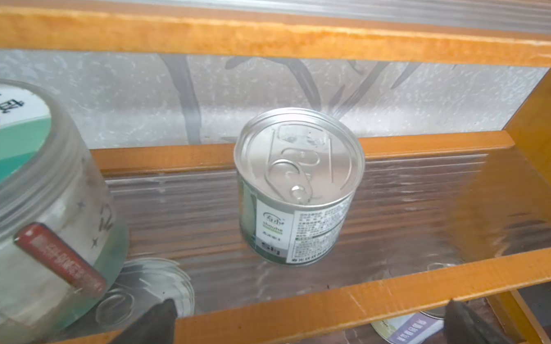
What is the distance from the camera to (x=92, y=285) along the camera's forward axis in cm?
15.4

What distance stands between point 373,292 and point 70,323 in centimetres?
16.3

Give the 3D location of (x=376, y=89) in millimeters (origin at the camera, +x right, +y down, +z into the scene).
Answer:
(179, -135, 459)

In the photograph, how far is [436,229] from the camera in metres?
0.204

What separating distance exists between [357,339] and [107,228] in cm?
26.2

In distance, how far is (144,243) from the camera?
7.46 inches

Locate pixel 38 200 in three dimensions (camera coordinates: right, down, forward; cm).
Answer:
(-8.7, 1.0, 11.5)

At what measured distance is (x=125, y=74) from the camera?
380mm

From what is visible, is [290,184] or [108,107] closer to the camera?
[290,184]

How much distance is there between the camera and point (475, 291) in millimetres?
170

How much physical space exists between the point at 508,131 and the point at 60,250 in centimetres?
38.6

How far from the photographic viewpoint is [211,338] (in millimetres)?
151

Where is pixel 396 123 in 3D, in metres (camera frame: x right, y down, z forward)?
(0.243, -0.091, 0.519)

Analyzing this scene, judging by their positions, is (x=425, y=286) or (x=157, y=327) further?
(x=425, y=286)

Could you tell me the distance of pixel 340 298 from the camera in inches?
6.50

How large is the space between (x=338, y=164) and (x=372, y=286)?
7.7cm

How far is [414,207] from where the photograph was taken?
215mm

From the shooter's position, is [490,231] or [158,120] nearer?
[490,231]

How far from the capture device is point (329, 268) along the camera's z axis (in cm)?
18.2

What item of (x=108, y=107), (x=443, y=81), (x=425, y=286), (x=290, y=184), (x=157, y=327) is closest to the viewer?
(x=157, y=327)

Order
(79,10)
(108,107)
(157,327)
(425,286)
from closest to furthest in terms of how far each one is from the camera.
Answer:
(79,10) < (157,327) < (425,286) < (108,107)

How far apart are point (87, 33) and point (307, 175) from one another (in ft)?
0.350

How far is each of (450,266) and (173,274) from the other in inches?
7.22
